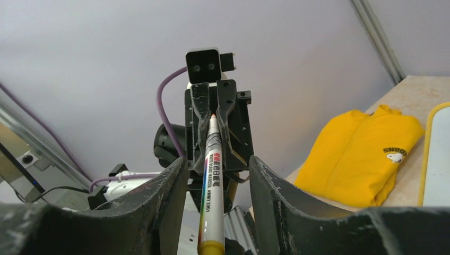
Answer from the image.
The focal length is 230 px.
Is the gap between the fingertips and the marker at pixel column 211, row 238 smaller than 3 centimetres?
no

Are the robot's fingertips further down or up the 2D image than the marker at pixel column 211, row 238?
up

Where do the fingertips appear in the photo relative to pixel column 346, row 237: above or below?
above

